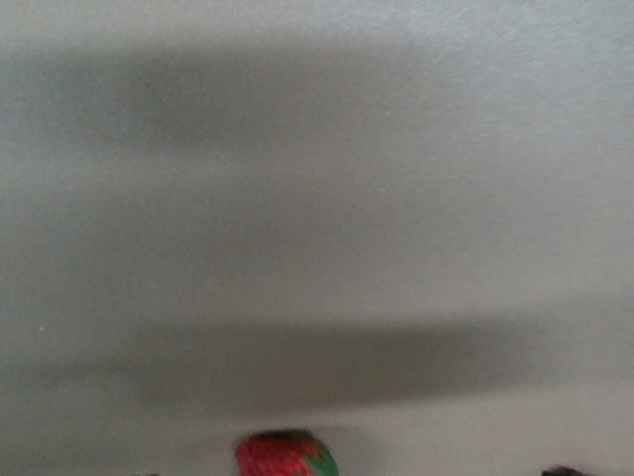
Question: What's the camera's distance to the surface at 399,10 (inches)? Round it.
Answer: 8 inches

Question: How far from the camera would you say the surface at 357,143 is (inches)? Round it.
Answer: 8 inches

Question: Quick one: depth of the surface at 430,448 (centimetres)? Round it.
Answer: 23 centimetres

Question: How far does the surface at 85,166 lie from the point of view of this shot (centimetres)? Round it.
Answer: 21 centimetres

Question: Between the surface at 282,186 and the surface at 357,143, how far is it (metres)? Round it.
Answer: 0.03 metres

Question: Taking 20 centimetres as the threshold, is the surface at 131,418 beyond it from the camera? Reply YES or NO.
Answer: YES

